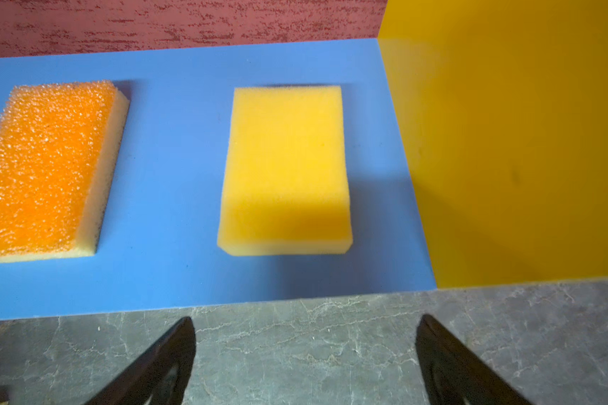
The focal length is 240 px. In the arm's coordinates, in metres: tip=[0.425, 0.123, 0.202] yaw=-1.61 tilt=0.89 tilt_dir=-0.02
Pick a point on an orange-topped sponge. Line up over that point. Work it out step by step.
Orange-topped sponge: pixel (37, 193)
Where the gripper would land: (308, 322)
Error right in the picture ≈ -0.160 m
Error up in the picture ≈ 0.066 m
Picture right, in the arm's axes = (cos(yaw), sin(yaw)) = (cos(-1.61), sin(-1.61)) = (-0.039, -0.999)
Picture up, in the arm's axes = (-sin(yaw), cos(yaw)) = (0.999, -0.039)
Move = error right × picture right + error up × picture up = -0.160 × (-0.039, -0.999) + 0.066 × (0.999, -0.039) = (0.072, 0.157) m
Goal = tip + move = (0.425, 0.123) + (0.072, 0.157) = (0.497, 0.280) m
Length of the move = √(0.072² + 0.157²) = 0.173 m
Lined up before the move (within 0.02 m)? 0.173 ≥ 0.02, so no
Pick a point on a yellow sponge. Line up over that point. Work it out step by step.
Yellow sponge: pixel (286, 189)
Where the gripper would land: (308, 322)
Error right in the picture ≈ -0.011 m
Error up in the picture ≈ 0.065 m
Picture right, in the arm's axes = (cos(yaw), sin(yaw)) = (cos(-1.61), sin(-1.61)) = (-0.039, -0.999)
Picture up, in the arm's axes = (-sin(yaw), cos(yaw)) = (0.999, -0.039)
Move = error right × picture right + error up × picture up = -0.011 × (-0.039, -0.999) + 0.065 × (0.999, -0.039) = (0.065, 0.008) m
Goal = tip + move = (0.425, 0.123) + (0.065, 0.008) = (0.490, 0.131) m
Length of the move = √(0.065² + 0.008²) = 0.065 m
Lined up before the move (within 0.02 m)? 0.065 ≥ 0.02, so no
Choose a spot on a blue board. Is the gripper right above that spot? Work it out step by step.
Blue board: pixel (160, 264)
Where the gripper would land: (308, 322)
Error right in the picture ≈ -0.089 m
Error up in the picture ≈ 0.032 m
Picture right, in the arm's axes = (cos(yaw), sin(yaw)) = (cos(-1.61), sin(-1.61)) = (-0.039, -0.999)
Picture up, in the arm's axes = (-sin(yaw), cos(yaw)) = (0.999, -0.039)
Move = error right × picture right + error up × picture up = -0.089 × (-0.039, -0.999) + 0.032 × (0.999, -0.039) = (0.035, 0.088) m
Goal = tip + move = (0.425, 0.123) + (0.035, 0.088) = (0.460, 0.211) m
Length of the move = √(0.035² + 0.088²) = 0.095 m
Lined up (within 0.02 m)? 0.095 ≥ 0.02, so no
